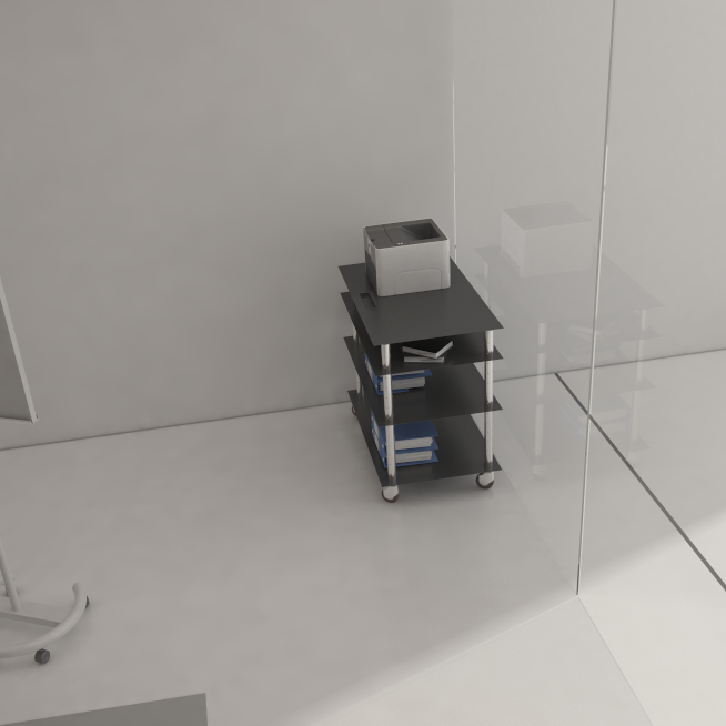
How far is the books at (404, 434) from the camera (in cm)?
475.2
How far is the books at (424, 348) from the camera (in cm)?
435.5
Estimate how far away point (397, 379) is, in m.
4.721
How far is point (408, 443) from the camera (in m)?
4.750
